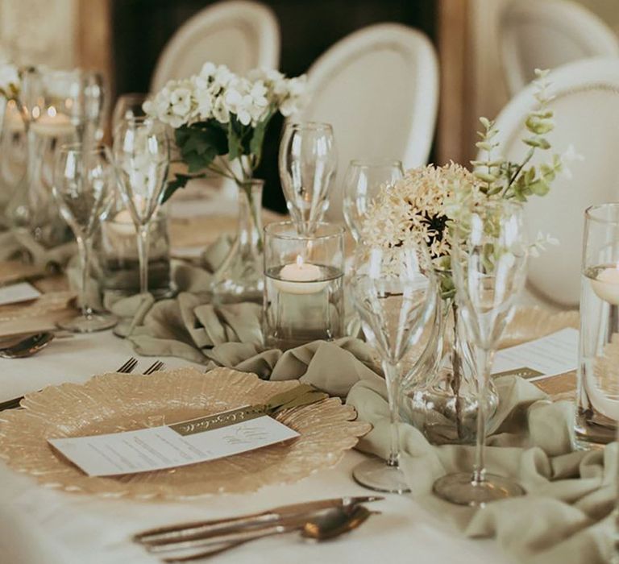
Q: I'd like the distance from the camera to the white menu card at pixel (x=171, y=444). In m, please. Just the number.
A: 1.278
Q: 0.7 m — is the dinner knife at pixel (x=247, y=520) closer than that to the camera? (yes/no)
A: no
